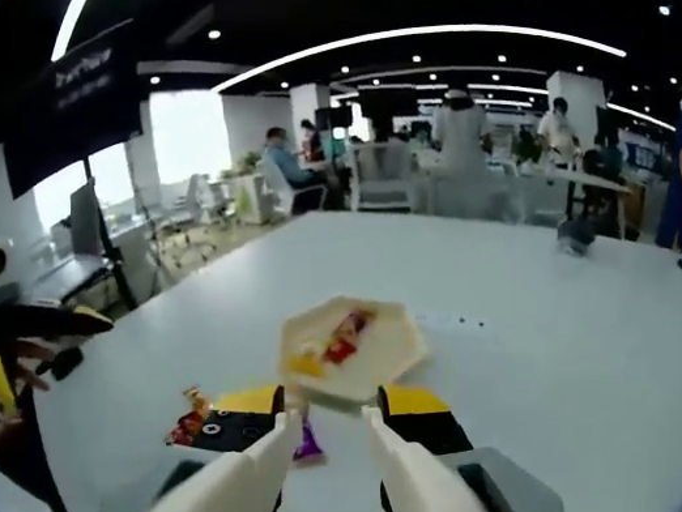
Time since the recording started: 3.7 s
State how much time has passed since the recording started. 3.7 seconds
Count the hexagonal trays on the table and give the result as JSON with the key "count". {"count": 1}
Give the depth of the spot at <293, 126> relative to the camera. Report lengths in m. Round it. 6.3
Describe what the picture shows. A gripper reaches over a white table towards small colourful wrapped items, some in a shallow hexagonal tray, with people and chairs in the background.
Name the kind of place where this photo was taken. An open-plan office
